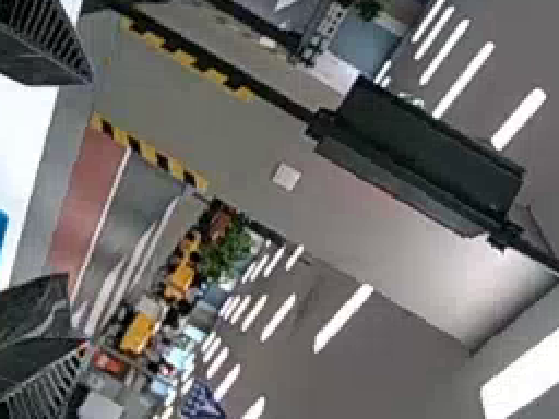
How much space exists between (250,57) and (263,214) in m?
0.92

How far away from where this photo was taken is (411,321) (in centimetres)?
388.8

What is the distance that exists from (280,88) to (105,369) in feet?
25.68

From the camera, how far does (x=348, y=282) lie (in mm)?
6022

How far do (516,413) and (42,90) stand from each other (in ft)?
8.14

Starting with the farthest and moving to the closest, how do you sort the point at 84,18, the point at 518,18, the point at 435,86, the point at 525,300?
the point at 435,86 → the point at 518,18 → the point at 525,300 → the point at 84,18

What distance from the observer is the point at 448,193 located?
1708 mm

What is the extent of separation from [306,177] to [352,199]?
279mm

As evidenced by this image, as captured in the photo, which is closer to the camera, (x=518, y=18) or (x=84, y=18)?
(x=84, y=18)

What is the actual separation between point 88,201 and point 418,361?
265.4 cm

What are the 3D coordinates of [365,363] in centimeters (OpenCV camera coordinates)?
(75.7, 136.5, 420.2)

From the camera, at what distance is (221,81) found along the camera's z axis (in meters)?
2.46

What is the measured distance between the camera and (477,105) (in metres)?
5.47

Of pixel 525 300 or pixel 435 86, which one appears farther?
pixel 435 86

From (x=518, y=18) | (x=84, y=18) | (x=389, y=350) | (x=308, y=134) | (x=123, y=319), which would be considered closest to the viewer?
(x=308, y=134)

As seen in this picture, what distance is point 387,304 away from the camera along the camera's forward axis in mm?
4525

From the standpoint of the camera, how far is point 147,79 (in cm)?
252.5

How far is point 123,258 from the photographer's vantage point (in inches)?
236.38

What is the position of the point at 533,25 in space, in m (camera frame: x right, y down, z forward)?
(2.797, -2.038, 5.297)

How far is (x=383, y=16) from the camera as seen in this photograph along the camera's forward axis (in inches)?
502.59

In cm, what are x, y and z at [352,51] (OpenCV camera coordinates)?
(181.2, -396.6, 1190.3)

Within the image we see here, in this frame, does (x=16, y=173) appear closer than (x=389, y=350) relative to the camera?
Yes

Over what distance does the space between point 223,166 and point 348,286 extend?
144.15 inches
